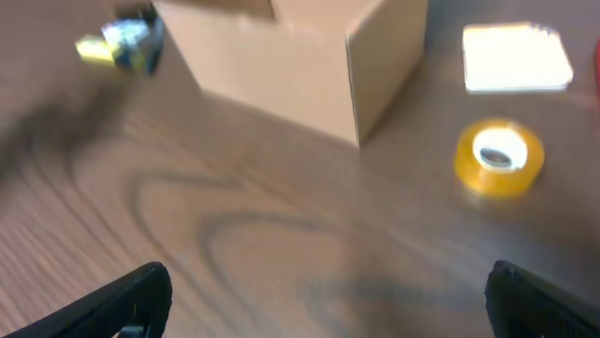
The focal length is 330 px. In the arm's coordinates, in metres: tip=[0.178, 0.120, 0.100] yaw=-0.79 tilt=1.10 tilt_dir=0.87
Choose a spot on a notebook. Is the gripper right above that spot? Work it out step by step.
Notebook: at (515, 55)
Spot straight below the gripper: below the picture
Error right in the picture ≈ 0.155 m
Error up in the picture ≈ 0.227 m
Picture right, in the arm's axes = (cos(yaw), sin(yaw)) = (cos(-0.79), sin(-0.79)) = (0.704, -0.710)
Picture up, in the arm's axes = (-sin(yaw), cos(yaw)) = (0.710, 0.704)
Move = error right * picture right + error up * picture up = 0.155 * (0.704, -0.710) + 0.227 * (0.710, 0.704) = (0.270, 0.050) m
Target = tip + move = (0.178, 0.120) + (0.270, 0.050) = (0.448, 0.170) m
Distance to move = sqrt(0.270^2 + 0.050^2) = 0.275 m
Lined up (within 0.02 m)? 0.275 >= 0.02, so no
